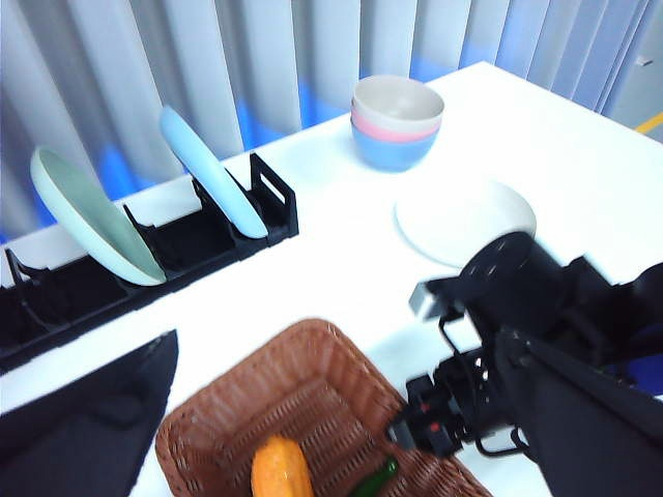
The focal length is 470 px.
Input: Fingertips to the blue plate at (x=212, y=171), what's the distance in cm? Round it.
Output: 43 cm.
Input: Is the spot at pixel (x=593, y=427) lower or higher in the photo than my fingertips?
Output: Lower.
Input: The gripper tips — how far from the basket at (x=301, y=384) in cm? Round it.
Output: 40 cm.
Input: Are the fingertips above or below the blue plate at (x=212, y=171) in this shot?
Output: Below.
